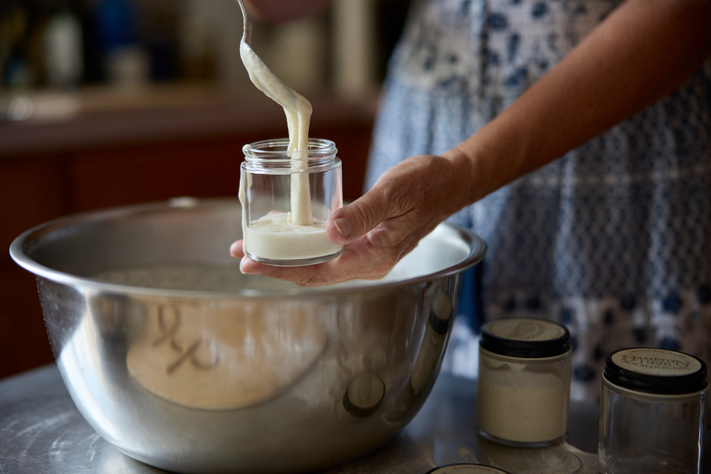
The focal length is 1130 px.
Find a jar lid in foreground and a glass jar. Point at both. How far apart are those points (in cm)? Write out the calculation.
Jar lid in foreground: at (525, 338), depth: about 90.6 cm
Glass jar: at (523, 381), depth: about 89.7 cm
Gap across the image: about 3.4 cm
Depth gap = 90.6 - 89.7 = 0.9 cm
Total distance = sqrt(gap across the image^2 + depth gap^2) = sqrt(3.4^2 + 0.9^2) = 3.5 cm
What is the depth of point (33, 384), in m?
1.024
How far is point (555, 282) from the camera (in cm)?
122.1
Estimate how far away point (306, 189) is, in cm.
91.8
